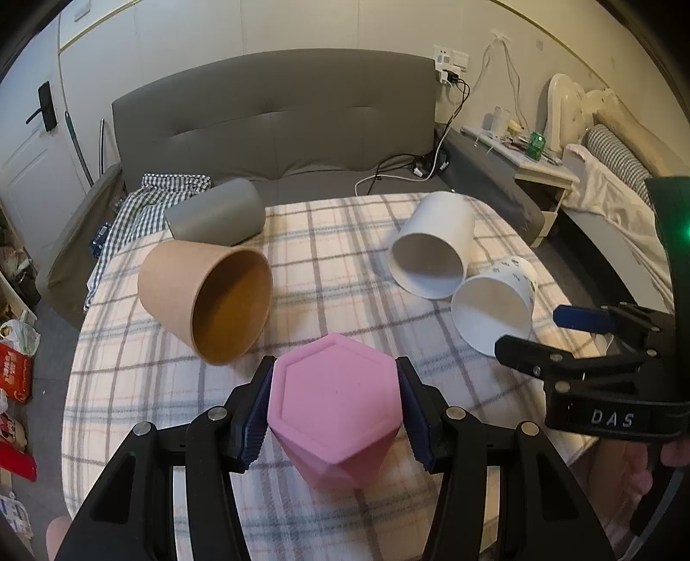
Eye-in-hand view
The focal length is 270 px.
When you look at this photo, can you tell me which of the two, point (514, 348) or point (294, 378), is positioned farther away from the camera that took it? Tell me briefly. Between point (294, 378) and point (514, 348), the one that lies farther from the camera is point (514, 348).
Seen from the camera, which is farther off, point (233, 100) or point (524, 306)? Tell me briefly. Given point (233, 100) and point (524, 306), the farther one from the lens is point (233, 100).
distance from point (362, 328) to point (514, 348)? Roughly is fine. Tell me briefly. As the crow flies, point (362, 328) to point (514, 348) is 125 millimetres.
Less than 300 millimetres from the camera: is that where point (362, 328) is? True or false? True.
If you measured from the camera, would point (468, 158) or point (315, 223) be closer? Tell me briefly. In the depth comparison of point (468, 158) and point (315, 223), the closer one is point (315, 223).
